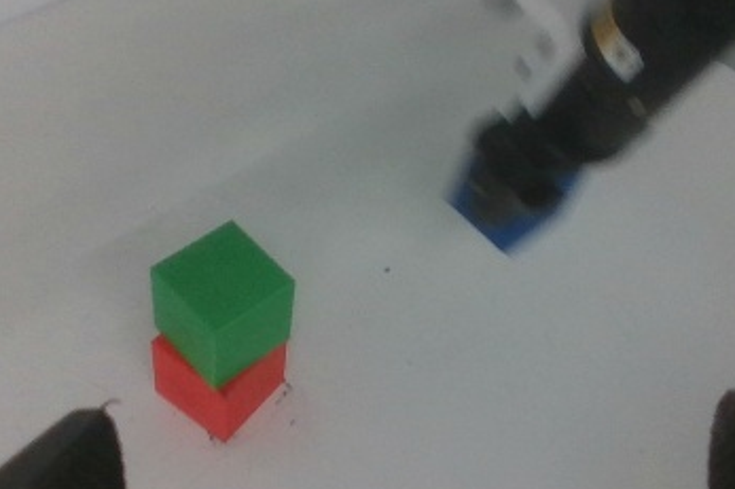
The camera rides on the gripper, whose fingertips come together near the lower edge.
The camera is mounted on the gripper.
Depth estimate for the red cube near (223, 405), please. (in centimeters) Round it.
The camera is separated from the red cube near (223, 405) by 48 cm.

Do we move right or left to line up with the green cube near (223, 288)?
For alignment with the green cube near (223, 288), the direction of travel is left.

How far should you strafe to line up with the red cube near (223, 405)? (in centimeters) Round it.
I need to move sideways to line up with the red cube near (223, 405), and the move is 8 cm left.

What's the remaining forward stroke to the green cube near (223, 288)? (in centimeters) Round it.
In the pointing direction, the distance still to close between the jaws and the green cube near (223, 288) is 30 cm.

